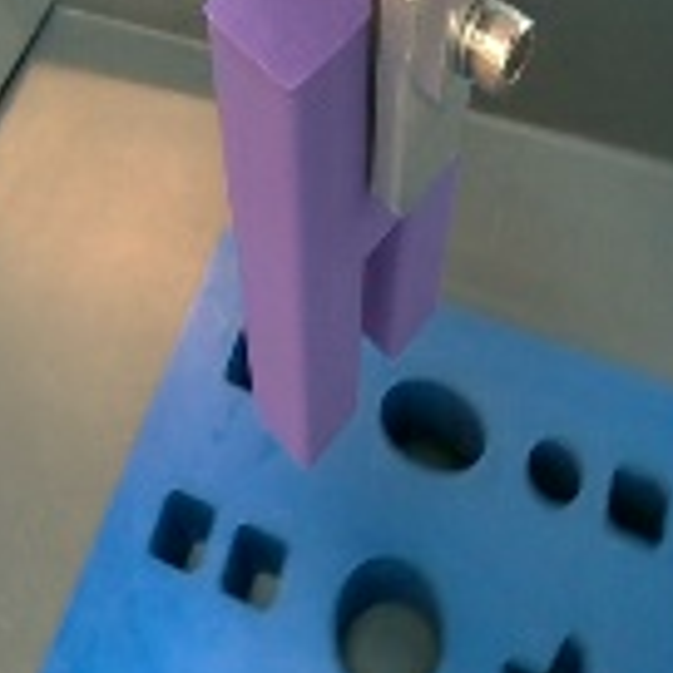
> distance from camera to point (571,561)?
30.3 centimetres
> Is point (561,51) further away from the camera than point (393,185)?
yes
> Estimate how far from the lens point (432,47) is.
11.4 centimetres
> Estimate depth: point (348,304).
16.4 centimetres
> What's the camera depth reading for point (393,630)?
33.0 centimetres
> I'd like the distance from the camera to point (398,388).
34.0 centimetres
